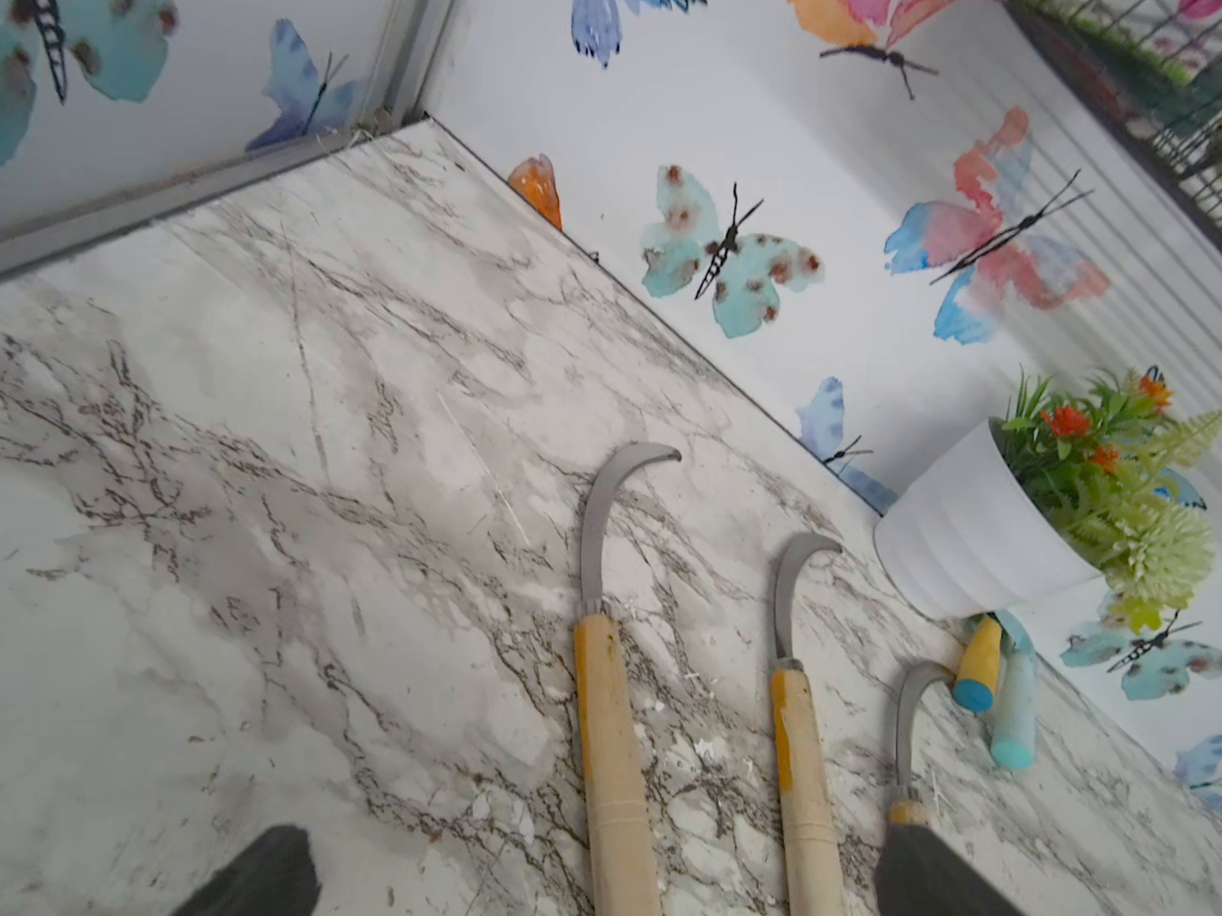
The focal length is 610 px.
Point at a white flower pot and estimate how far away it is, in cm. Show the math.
Position in the image: (970, 551)
Edges: (906, 597), (1033, 504)
Size in the image = √((1033 - 906)² + (597 - 504)²) = 157 px
Physical size ≈ 10.8 cm
Distance = focal length · physical size / size in the image = 610 · 10.8 / 157 = 42.0 cm
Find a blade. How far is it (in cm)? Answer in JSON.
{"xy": [642, 452], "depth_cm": 38.6}
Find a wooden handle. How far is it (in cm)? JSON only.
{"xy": [623, 862], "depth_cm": 22.3}
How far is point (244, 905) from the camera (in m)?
0.07
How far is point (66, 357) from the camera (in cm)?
22.7
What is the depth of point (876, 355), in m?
0.51
